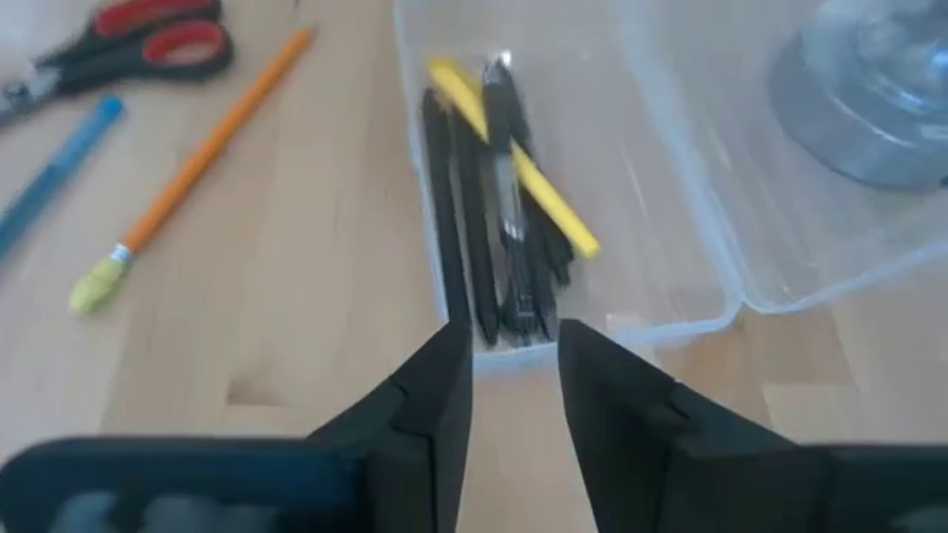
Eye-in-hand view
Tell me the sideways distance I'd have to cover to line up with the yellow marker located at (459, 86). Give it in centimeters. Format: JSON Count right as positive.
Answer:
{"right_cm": -1.9}
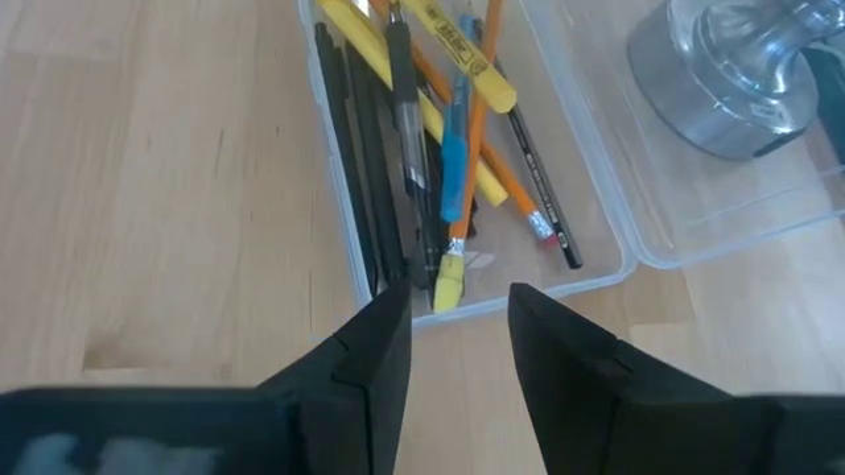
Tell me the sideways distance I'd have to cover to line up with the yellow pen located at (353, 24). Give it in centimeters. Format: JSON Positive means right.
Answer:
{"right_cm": -4.6}
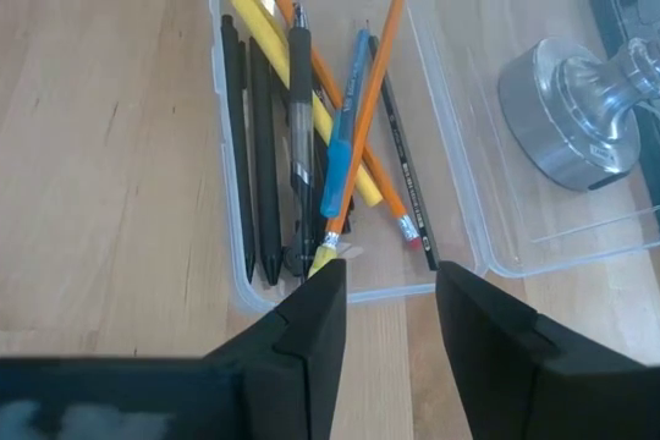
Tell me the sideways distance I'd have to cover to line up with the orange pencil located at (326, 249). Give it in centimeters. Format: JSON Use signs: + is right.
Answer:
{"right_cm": -2.4}
